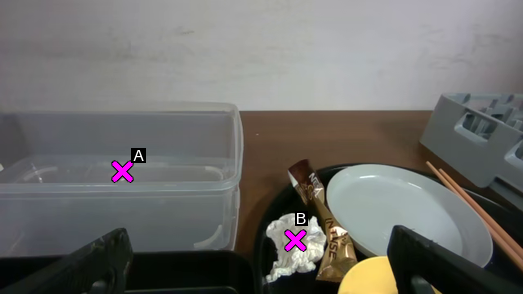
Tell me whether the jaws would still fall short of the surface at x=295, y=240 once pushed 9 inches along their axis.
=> nope
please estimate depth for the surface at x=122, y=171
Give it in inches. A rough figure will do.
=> Maybe 16 inches.
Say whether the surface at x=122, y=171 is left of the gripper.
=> yep
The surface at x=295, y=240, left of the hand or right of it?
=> I'd say right.
